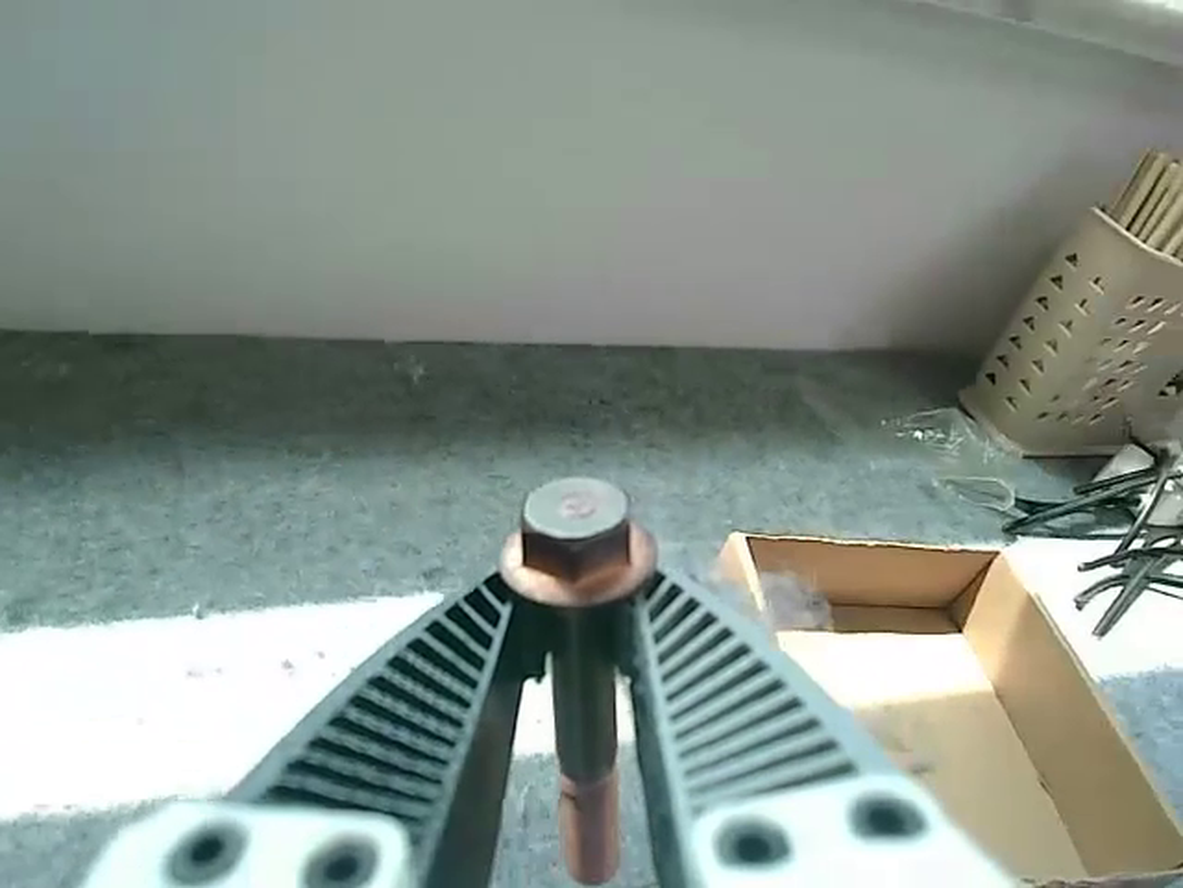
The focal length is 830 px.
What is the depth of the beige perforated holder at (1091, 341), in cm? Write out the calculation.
Actual span ≈ 16.0 cm
Edges: (1024, 452), (1157, 250)
Span in the image = √((1157 − 1024)² + (452 − 250)²) = 242 px
Depth = focal length × actual span ÷ span in the image = 830 × 16.0 ÷ 242 = 54.9 cm
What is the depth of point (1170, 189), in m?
0.536
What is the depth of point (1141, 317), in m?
0.535
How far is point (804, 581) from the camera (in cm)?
40.7
